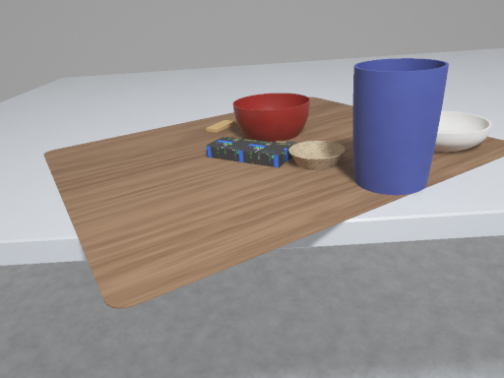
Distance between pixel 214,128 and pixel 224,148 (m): 0.14
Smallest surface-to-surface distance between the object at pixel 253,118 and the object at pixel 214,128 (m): 0.04
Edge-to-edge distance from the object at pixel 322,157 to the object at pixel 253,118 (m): 0.06
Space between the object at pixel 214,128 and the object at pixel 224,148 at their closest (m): 0.08
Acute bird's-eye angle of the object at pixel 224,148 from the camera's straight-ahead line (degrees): 59
